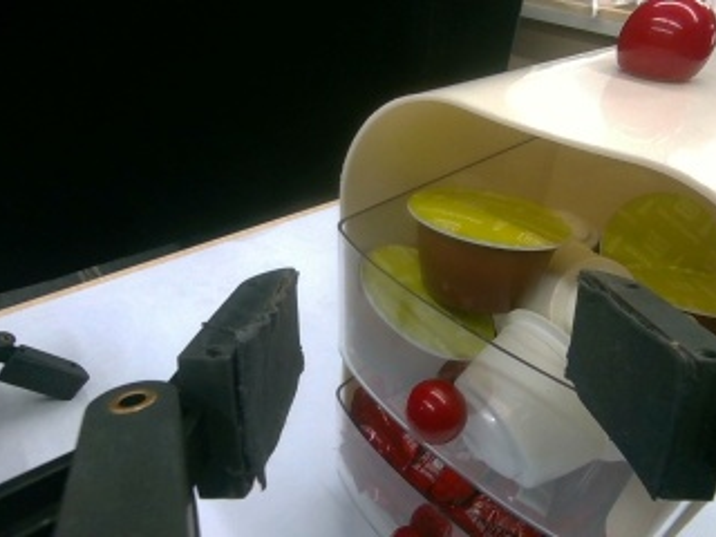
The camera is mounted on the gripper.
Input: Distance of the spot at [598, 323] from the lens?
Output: Around 8.4 cm.
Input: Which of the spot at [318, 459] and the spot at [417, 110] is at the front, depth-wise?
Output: I'd say the spot at [417, 110].
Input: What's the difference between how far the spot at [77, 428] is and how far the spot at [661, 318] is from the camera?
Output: Depth difference is 21.6 cm.
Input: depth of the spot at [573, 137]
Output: About 10.0 cm from the camera.
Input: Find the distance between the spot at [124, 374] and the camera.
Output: About 32.3 cm.
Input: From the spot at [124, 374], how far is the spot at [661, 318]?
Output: approx 32.4 cm
